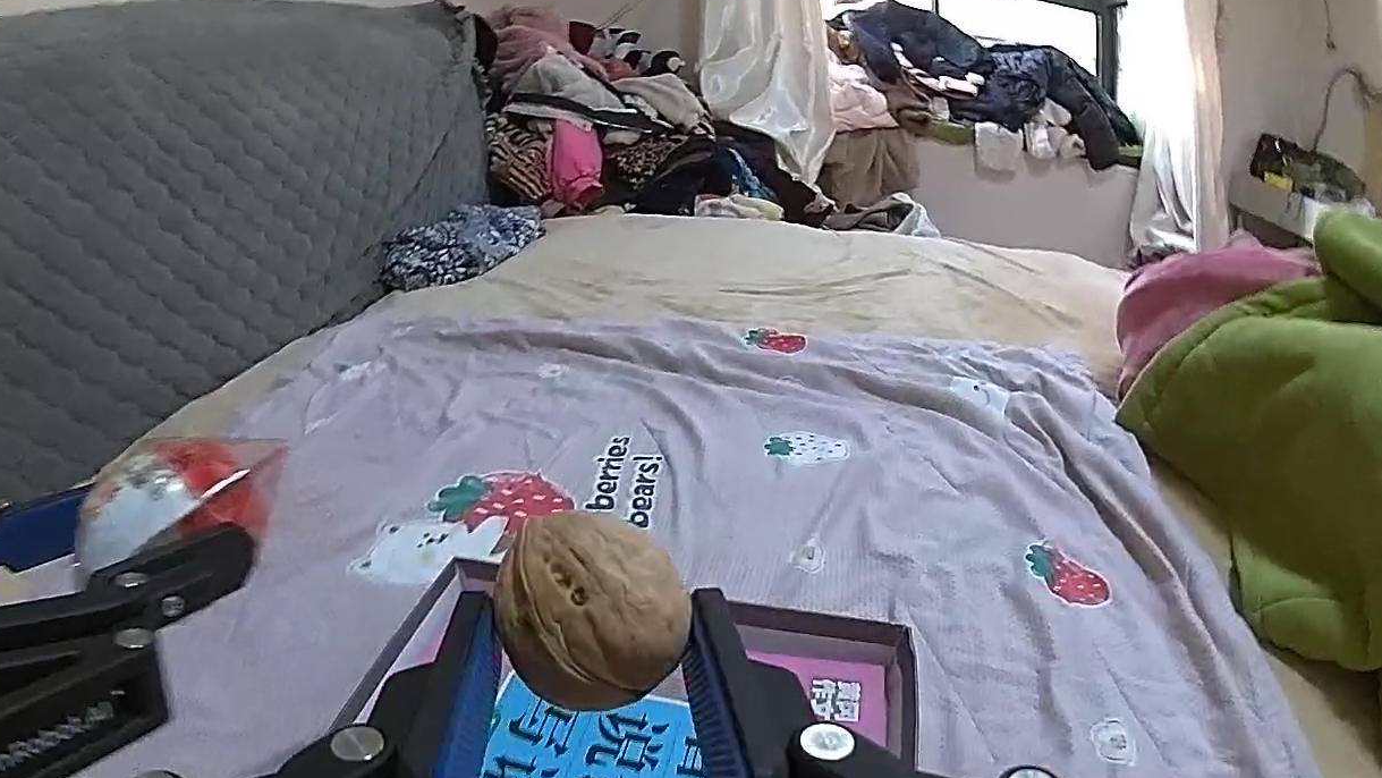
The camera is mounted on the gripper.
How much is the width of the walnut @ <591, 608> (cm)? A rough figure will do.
3 centimeters.
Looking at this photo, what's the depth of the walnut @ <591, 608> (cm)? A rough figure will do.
10 centimeters.
